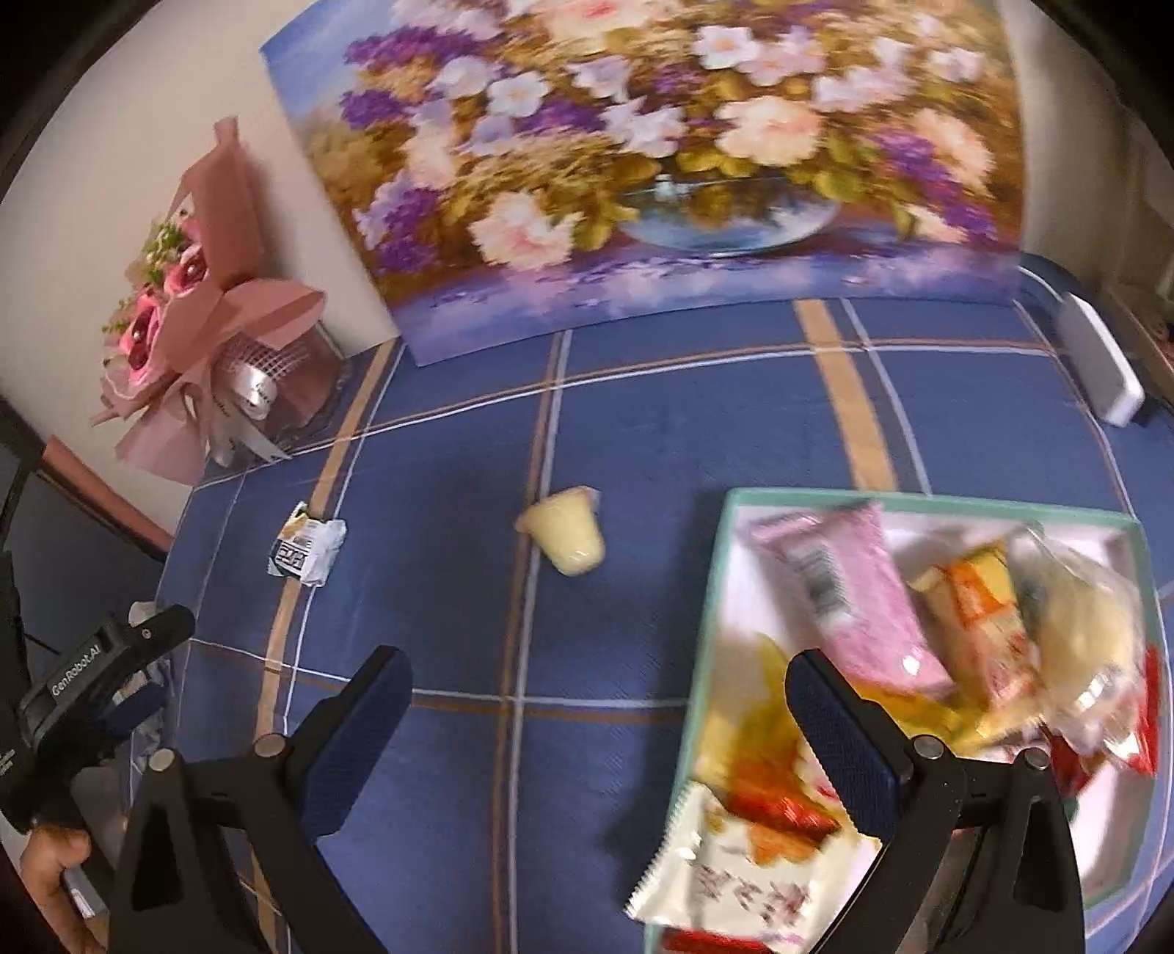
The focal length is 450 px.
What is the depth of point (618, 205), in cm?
27.2
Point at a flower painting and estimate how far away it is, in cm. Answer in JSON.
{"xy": [661, 162], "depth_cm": 24.1}
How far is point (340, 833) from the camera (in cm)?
20.5
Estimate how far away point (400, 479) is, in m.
0.334
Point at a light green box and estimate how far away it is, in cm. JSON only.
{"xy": [734, 529], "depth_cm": 21.7}
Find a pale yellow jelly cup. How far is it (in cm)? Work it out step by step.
Pixel: (563, 534)
Edges: (555, 492), (564, 575)
Apparent size = √((564 − 555)² + (575 − 492)²) = 83 px
True size ≈ 4.3 cm
Distance = focal length × true size / apparent size = 450 × 4.3 / 83 = 23.3 cm
